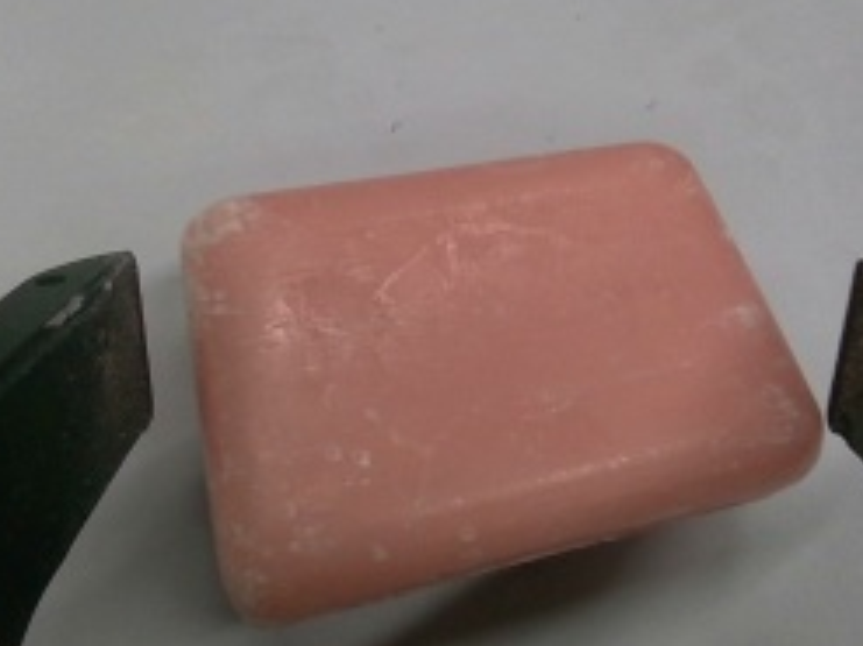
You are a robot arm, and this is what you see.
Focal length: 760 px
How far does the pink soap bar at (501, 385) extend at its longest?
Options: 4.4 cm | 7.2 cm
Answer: 7.2 cm
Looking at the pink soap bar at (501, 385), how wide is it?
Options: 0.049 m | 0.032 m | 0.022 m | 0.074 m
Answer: 0.049 m
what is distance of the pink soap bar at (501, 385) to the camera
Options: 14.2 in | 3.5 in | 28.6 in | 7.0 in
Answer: 3.5 in
